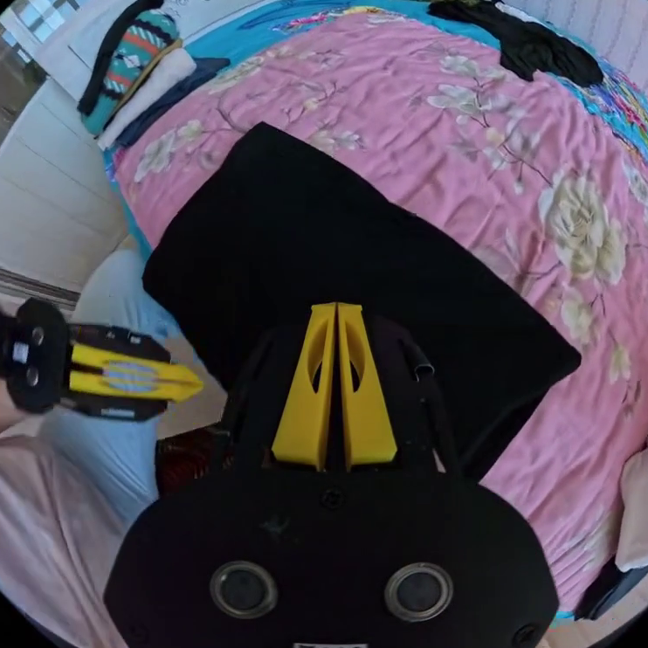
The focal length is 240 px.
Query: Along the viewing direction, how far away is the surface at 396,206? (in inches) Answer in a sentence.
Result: Seen from the camera, the surface at 396,206 lies at a depth of 10.3 inches.
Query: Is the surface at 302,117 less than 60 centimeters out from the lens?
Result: Yes
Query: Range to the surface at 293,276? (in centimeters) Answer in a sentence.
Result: In camera coordinates, the surface at 293,276 has a depth of 27.3 centimeters.
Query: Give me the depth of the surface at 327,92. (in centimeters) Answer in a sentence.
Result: From the viewpoint of this photo, the surface at 327,92 is 30.6 centimeters away.
